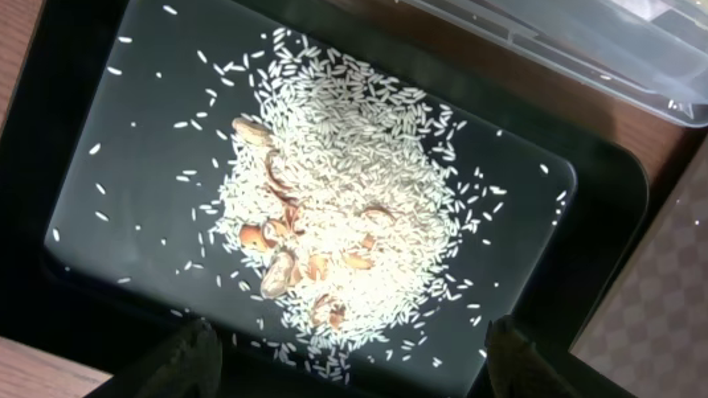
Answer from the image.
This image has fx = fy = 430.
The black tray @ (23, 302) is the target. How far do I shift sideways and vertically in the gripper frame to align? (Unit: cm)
left 15.4cm; down 6.4cm
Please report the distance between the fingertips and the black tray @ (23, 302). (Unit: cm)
18.8cm
